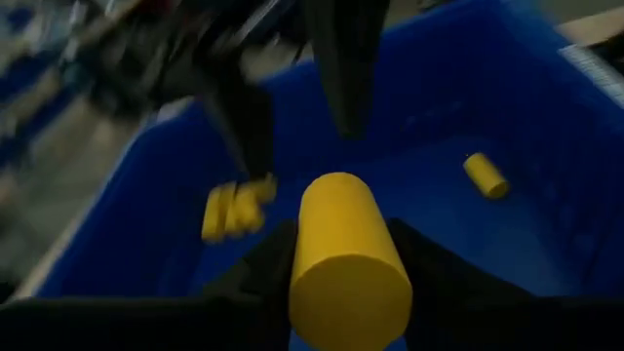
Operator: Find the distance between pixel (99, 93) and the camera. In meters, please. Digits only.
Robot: 3.351
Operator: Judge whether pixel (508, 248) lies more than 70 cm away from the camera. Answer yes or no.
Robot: No.
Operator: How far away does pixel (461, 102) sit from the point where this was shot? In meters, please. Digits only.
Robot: 0.453
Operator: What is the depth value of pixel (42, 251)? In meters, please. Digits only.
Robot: 2.014
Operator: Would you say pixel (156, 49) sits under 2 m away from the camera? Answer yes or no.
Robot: No.
